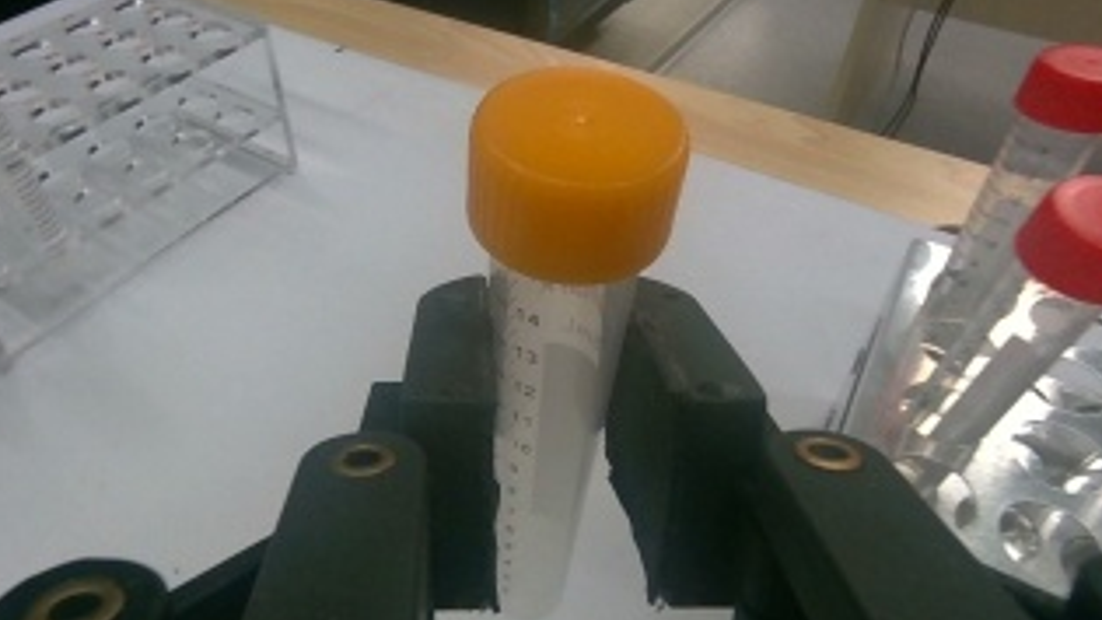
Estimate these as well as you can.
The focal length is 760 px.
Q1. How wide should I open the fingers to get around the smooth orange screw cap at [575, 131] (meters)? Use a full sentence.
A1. To fit around the smooth orange screw cap at [575, 131], the fingers should spread 0.019 m.

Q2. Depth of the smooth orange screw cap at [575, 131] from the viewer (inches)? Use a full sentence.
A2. Seen from the camera, the smooth orange screw cap at [575, 131] lies at a depth of 2.7 in.

